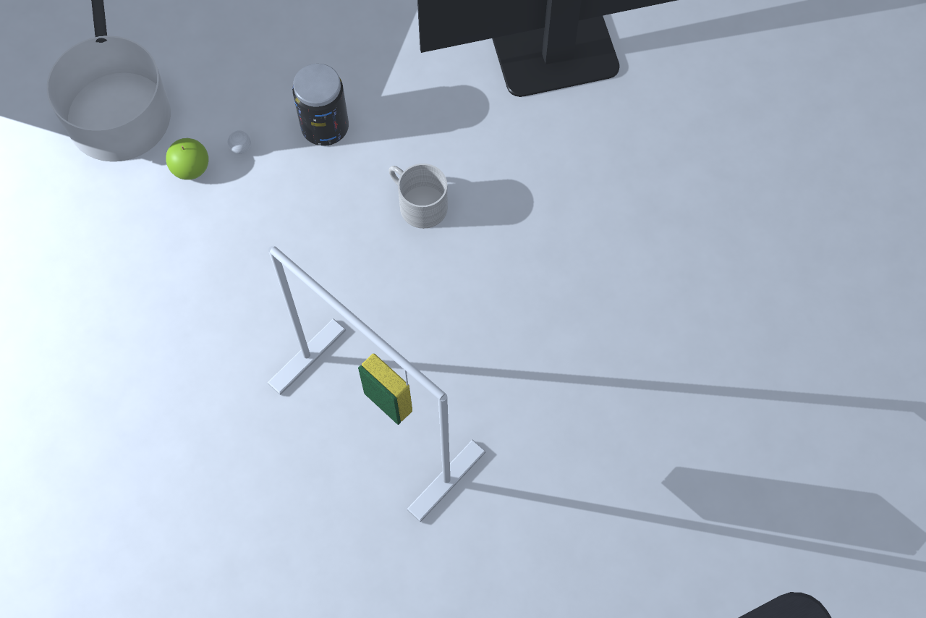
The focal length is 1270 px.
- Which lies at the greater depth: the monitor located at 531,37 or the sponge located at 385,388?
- the monitor
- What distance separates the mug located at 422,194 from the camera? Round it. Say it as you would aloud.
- two hundred thirty centimetres
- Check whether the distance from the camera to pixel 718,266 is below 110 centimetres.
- no
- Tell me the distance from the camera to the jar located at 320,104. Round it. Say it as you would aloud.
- two hundred twenty-two centimetres
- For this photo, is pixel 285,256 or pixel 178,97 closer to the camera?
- pixel 285,256
